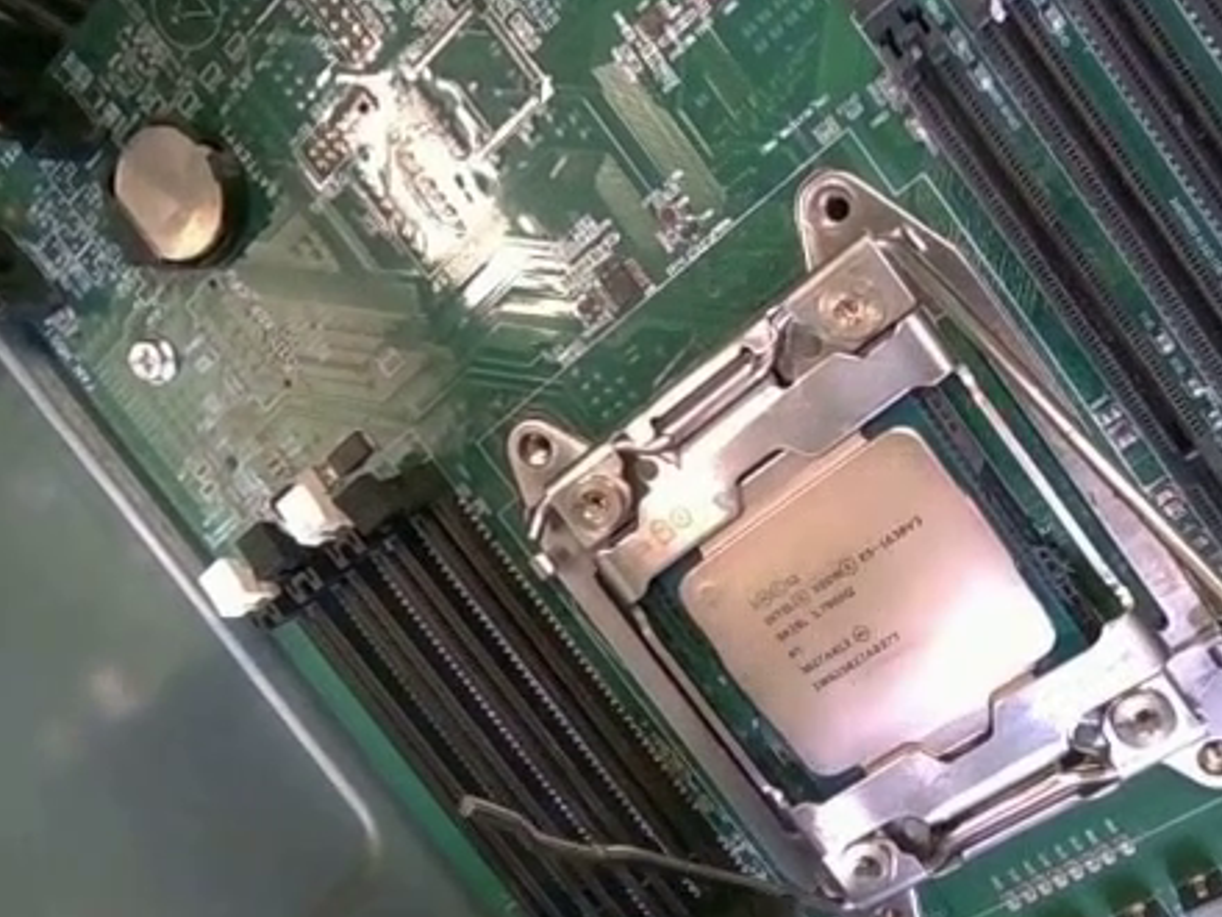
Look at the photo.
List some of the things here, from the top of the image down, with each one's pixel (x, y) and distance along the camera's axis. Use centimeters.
silver screw: [851, 312]; 14.5 cm
silver screw: [156, 362]; 18.2 cm
silver screw: [534, 448]; 17.0 cm
silver screw: [598, 504]; 16.3 cm
white plastic part: [306, 509]; 16.2 cm
white plastic part: [231, 587]; 17.0 cm
silver screw: [1140, 718]; 15.0 cm

